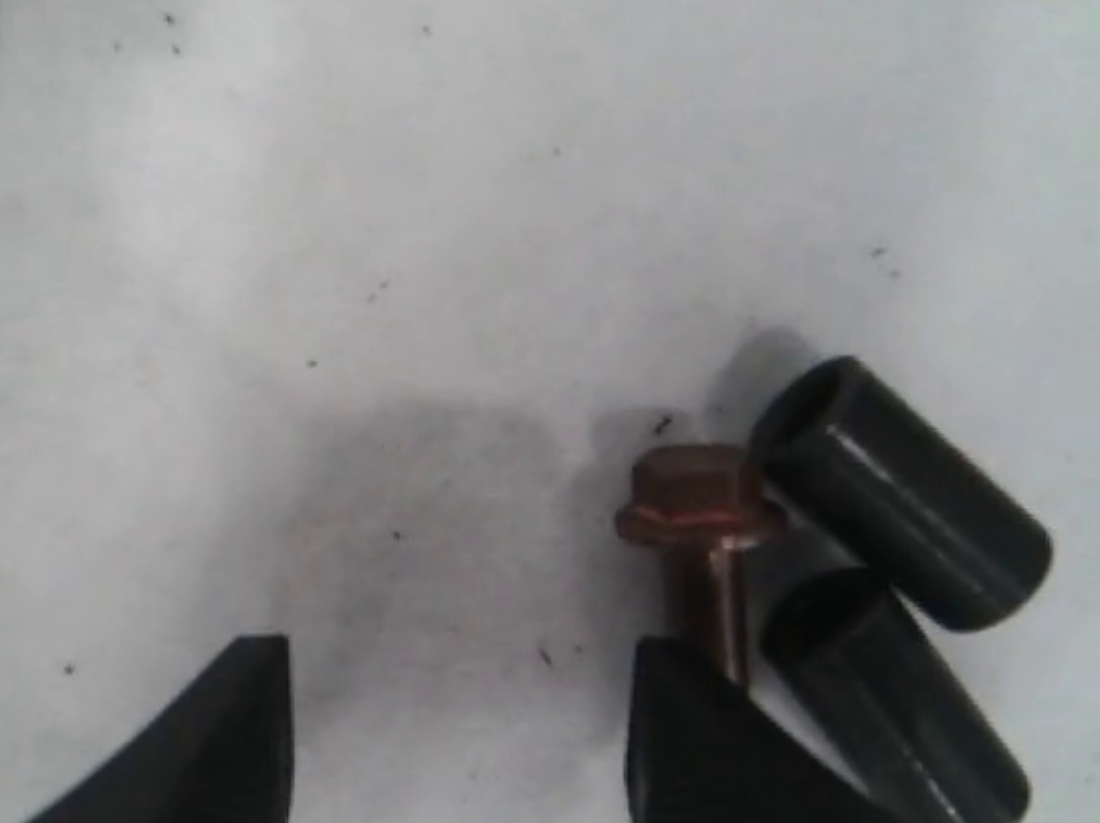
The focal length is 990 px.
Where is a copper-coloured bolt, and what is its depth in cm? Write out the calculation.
Location: (699, 509)
Endpoints: (668, 588), (783, 513)
Span in pixels = √((783 - 668)² + (588 - 513)²) = 137 px
Physical span ≈ 1.8 cm
Depth = focal length · physical span / span in pixels = 990 · 1.8 / 137 = 13.0 cm
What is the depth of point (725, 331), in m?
0.14
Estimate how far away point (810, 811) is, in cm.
7.9
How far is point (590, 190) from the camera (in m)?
0.14
